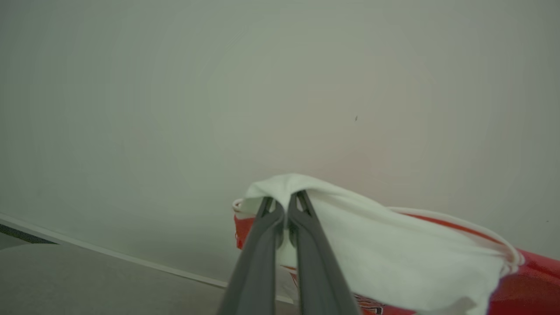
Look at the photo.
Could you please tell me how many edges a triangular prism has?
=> Nine edges.
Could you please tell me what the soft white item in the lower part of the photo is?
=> It appears to be a piece of white fabric, bunched up at one end.
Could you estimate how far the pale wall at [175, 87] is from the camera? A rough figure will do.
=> about 33 cm
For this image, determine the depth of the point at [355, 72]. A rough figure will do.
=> about 32 cm
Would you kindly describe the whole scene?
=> The view is mostly a plain, pale wall with a greyish surface at the lower left. In the lower part, dark gripper fingers meet at a bunched piece of white material, with something red behind it that extends to the right.
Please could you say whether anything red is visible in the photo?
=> Yes, there is.
